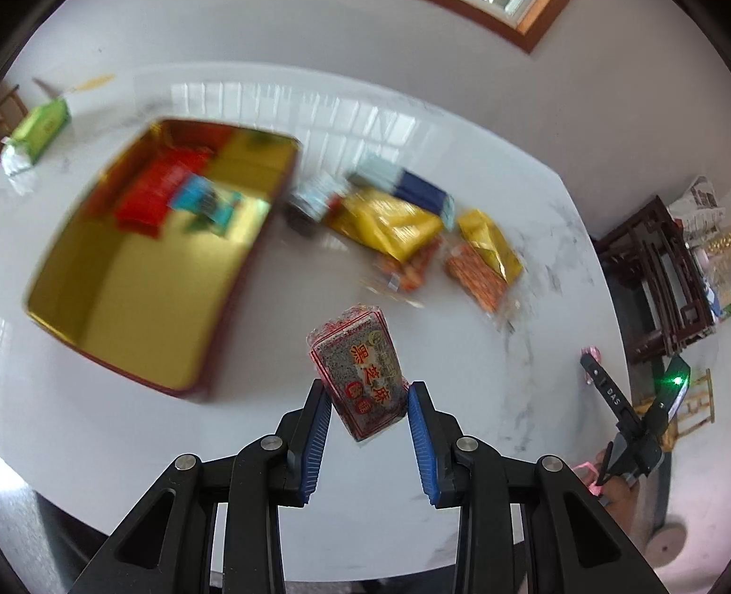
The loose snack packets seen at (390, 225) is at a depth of 10 inches.
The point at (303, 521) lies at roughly 6 inches from the camera.
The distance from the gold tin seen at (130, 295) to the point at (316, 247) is 7 inches.
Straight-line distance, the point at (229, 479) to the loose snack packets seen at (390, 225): 9 inches.
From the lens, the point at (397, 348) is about 9 inches away.
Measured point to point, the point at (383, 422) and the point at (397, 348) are 5 inches apart.
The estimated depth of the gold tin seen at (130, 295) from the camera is 7 inches.
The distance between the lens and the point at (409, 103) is 18 inches.
